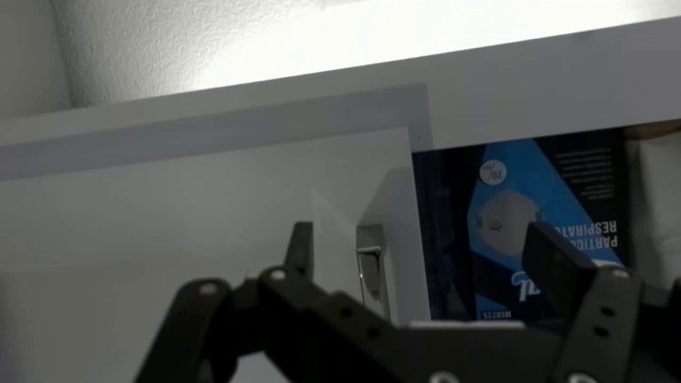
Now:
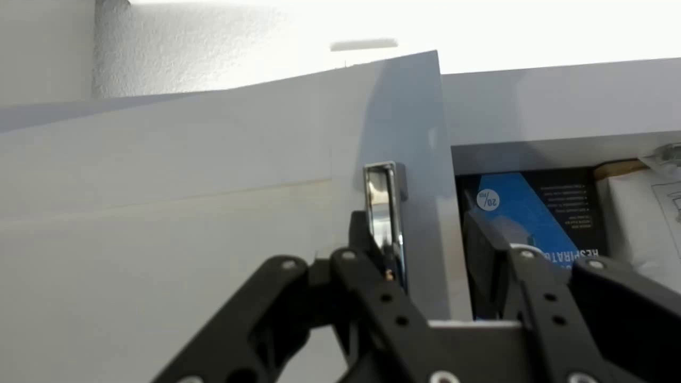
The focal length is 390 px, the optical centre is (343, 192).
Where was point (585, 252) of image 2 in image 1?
[601, 225]
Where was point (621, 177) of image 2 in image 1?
[655, 140]
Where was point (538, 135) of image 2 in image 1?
[547, 131]
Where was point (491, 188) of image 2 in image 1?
[497, 159]
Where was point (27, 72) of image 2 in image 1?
out of view
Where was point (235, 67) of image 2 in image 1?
out of view
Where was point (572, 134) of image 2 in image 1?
[591, 126]
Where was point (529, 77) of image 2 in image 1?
[542, 51]
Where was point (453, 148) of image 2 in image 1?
[443, 148]
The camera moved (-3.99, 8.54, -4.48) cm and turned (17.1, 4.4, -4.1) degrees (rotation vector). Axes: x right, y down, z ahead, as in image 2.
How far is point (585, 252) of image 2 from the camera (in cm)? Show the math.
In image 1: (601, 225)
Lens distortion: small
Without the rotation = (601, 225) rotated by (-17.1, -4.4, 4.1) degrees = (571, 363)
Shift in y = 363 - 252 = 111 px
Pixels from centre = 363 - 192 = 171 px
Depth = (focal length × move down - pixels from centre × move ahead) / shift = (390 × 8.54 - 171 × (-4.48)) / 111 = (3330.6 - (-766.08)) / 111 = 4096.68 / 111 = 36.9 cm
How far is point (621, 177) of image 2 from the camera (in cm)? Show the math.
In image 1: (655, 140)
Lens distortion: small
Without the rotation = (655, 140) rotated by (-17.1, -4.4, 4.1) degrees = (611, 278)
Shift in y = 278 - 177 = 101 px
Pixels from centre = 278 - 192 = 86 px
Depth = (focal length × move down - pixels from centre × move ahead) / shift = (390 × 8.54 - 86 × (-4.48)) / 101 = (3330.6 - (-385.28)) / 101 = 3715.88 / 101 = 36.8 cm
